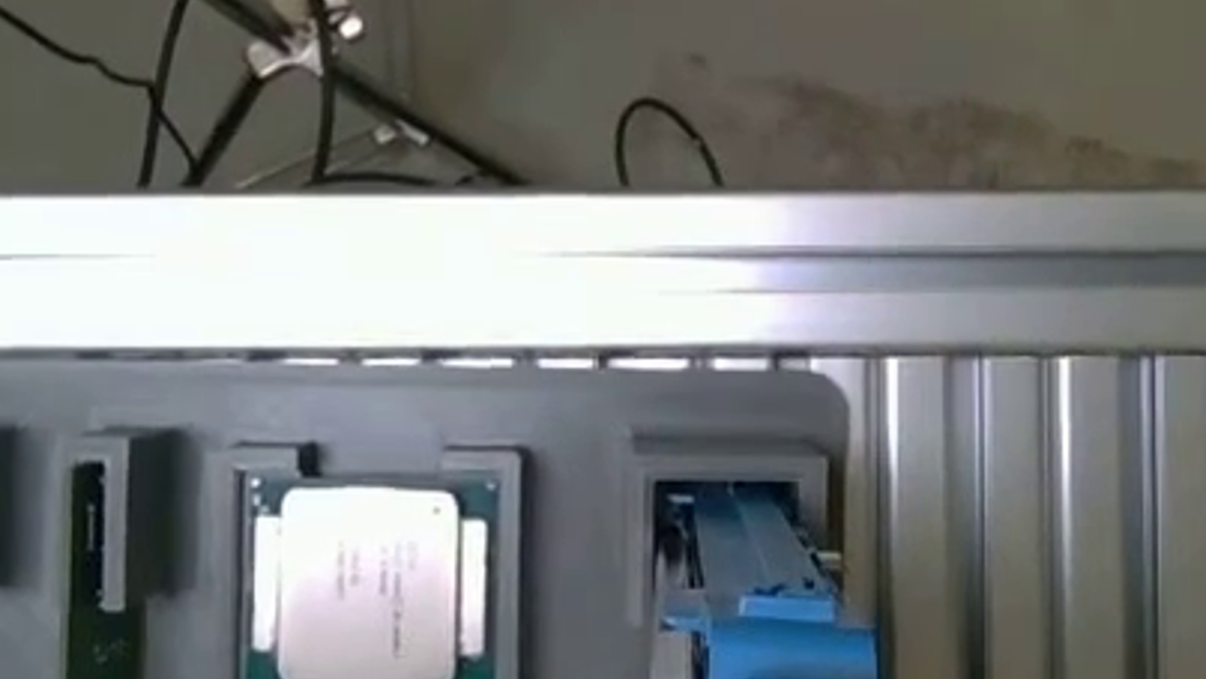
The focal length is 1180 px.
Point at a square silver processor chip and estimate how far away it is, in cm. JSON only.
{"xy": [366, 554], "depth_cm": 24.5}
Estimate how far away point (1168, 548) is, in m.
0.270
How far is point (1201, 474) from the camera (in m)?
0.271
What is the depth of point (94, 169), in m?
1.084
